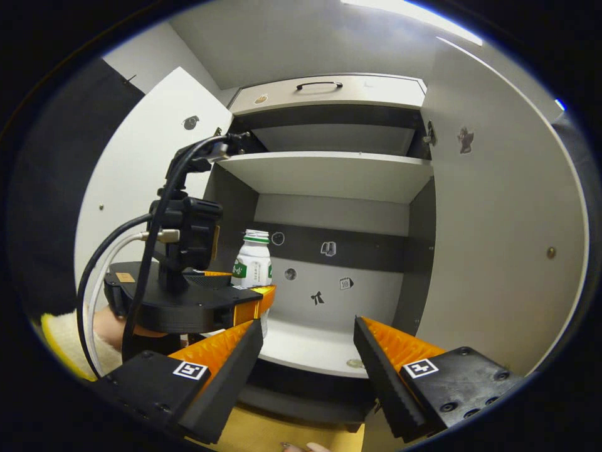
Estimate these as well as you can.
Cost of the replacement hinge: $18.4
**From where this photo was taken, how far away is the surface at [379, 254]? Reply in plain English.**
Roughly 0.52 m.

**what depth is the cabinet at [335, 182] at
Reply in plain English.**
It's roughly 0.49 m from the lens.

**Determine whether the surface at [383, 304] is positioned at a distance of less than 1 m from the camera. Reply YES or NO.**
YES

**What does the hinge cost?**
$18.4

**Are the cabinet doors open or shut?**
The cabinet doors are open.

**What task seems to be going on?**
Someone seems to be using hand-held grippers to put a bottle into a cabinet or take it out.

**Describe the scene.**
A wide fisheye view looks into a white and dark grey cabinet with a shelf, a drawer above and stickers on its surfaces. Black gripper jaws with orange inner parts and square markers reach in from the bottom, and a second black device with cables is on the left beside a white and green bottle. Part of a person's hand and a light-coloured sleeve show at the lower left.

